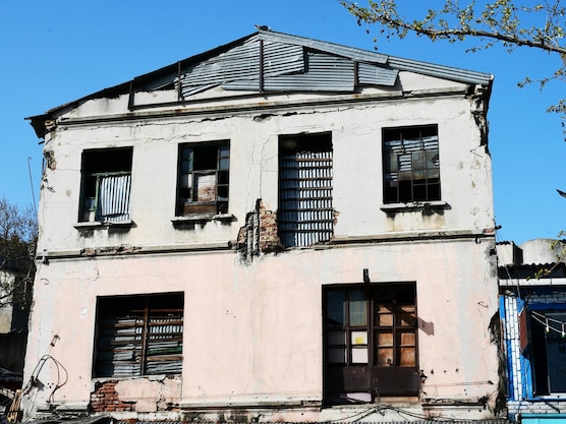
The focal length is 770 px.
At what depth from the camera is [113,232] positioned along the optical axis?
16588 millimetres

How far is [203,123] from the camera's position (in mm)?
16858

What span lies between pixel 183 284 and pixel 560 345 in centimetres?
742

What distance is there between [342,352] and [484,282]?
3034 millimetres

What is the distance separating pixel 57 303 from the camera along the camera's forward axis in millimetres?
16450

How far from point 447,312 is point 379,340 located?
143cm

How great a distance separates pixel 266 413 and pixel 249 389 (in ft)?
1.82

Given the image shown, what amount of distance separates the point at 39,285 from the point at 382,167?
7.76 meters

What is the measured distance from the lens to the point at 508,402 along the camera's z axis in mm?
14075

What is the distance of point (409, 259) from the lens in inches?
594

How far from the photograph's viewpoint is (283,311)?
50.3ft

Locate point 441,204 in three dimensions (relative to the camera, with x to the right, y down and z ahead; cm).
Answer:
(310, -14, 1517)

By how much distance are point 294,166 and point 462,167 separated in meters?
3.46

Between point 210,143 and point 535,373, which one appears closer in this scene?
point 535,373

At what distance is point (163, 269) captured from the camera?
52.7 ft

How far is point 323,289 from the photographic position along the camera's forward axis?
1532 cm

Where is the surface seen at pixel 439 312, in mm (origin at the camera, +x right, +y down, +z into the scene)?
(2961, 1910, 14688)

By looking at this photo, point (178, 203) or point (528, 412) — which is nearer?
point (528, 412)

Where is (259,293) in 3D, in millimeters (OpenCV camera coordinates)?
(-482, 1641, 15582)

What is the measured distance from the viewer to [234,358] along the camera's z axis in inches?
602
